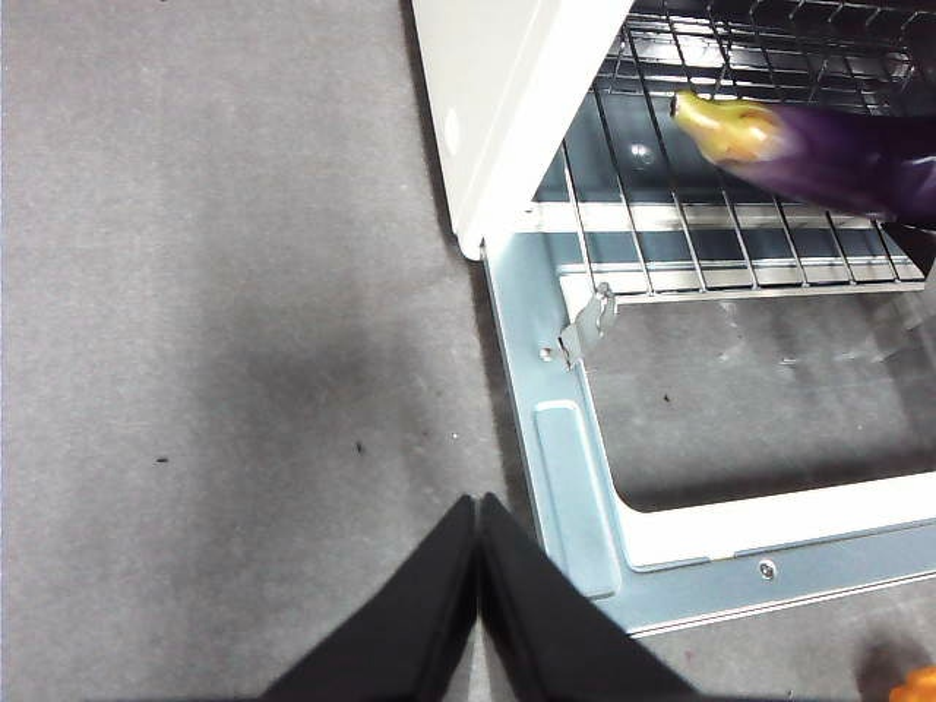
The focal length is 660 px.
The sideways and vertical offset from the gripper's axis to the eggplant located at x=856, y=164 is 151 millimeters right and 48 millimeters up.
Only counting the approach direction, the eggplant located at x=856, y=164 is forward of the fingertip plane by 174 millimeters.
